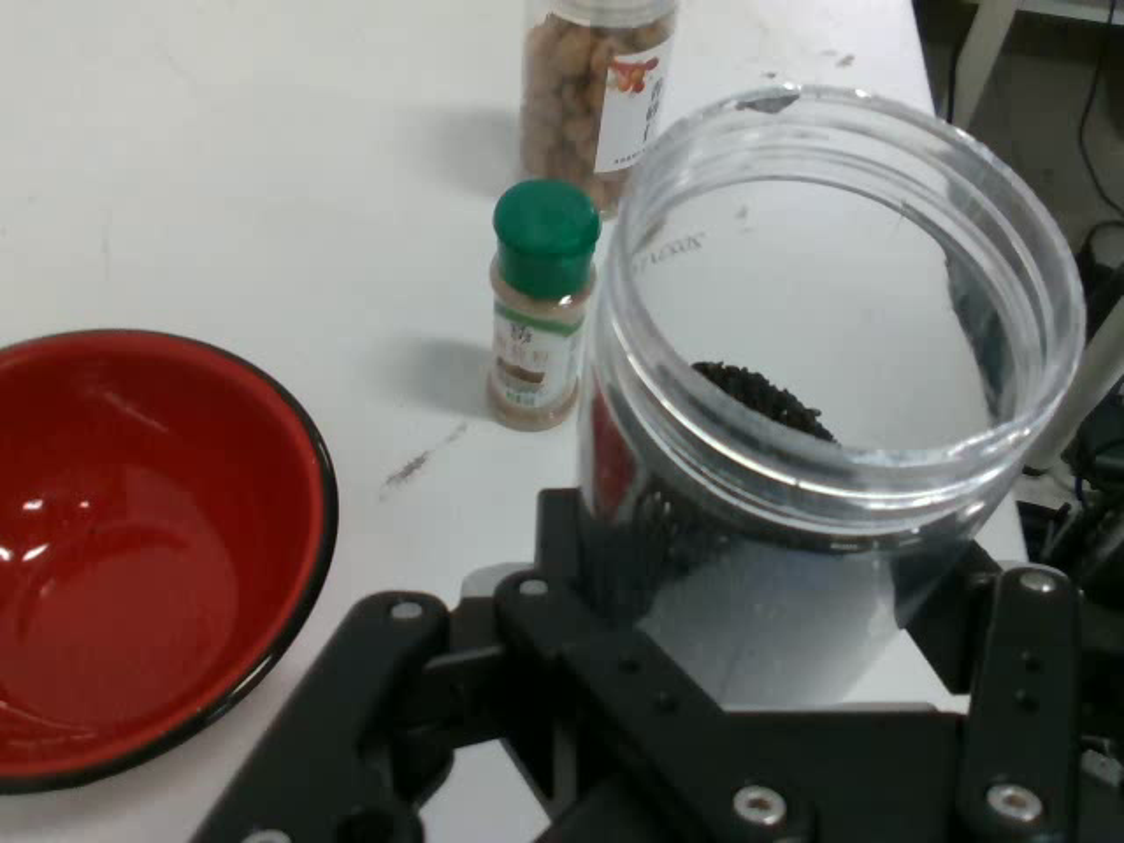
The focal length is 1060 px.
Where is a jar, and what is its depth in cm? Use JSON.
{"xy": [594, 53], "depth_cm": 42.7}
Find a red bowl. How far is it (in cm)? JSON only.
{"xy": [169, 482], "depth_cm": 38.1}
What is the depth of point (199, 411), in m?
0.368
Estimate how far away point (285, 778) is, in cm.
10.5
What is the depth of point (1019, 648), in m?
0.124
